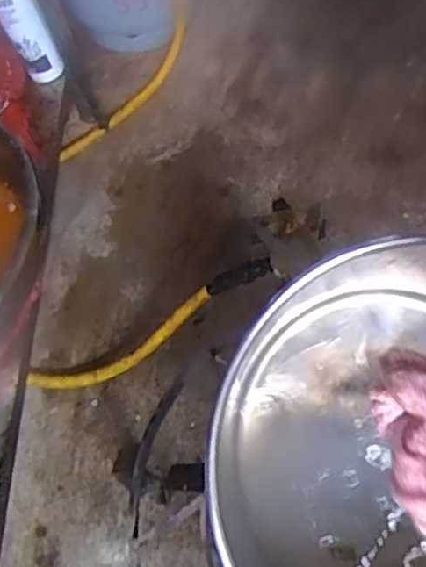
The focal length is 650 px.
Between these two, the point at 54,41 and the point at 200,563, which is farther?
the point at 54,41

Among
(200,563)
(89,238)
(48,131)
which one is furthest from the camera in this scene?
(89,238)

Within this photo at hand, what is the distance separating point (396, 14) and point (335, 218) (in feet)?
1.832

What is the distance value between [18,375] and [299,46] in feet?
2.852

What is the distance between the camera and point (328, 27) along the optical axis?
1333 mm

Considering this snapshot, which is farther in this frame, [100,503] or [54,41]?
[54,41]

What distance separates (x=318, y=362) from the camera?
646mm

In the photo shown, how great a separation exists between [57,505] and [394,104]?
34.33 inches

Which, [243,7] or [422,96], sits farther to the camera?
[243,7]

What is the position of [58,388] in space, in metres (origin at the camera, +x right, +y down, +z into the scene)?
(-0.228, 0.152, 0.998)

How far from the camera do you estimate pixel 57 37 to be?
1.053 m

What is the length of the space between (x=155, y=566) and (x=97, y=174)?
66.4 cm

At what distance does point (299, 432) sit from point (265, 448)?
36mm

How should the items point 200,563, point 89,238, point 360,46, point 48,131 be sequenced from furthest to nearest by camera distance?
point 360,46, point 89,238, point 48,131, point 200,563

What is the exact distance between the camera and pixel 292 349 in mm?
645

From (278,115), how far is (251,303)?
400 millimetres

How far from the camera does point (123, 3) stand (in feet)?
3.853

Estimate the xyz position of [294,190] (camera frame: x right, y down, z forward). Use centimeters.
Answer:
(14.4, -16.4, 112.2)

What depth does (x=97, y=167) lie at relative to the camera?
47.15 inches

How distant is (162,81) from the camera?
1.270m

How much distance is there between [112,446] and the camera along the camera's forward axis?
97.2 cm

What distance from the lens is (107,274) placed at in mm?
1083

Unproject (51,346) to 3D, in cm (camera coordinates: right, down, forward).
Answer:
(-25.0, 9.4, 104.0)
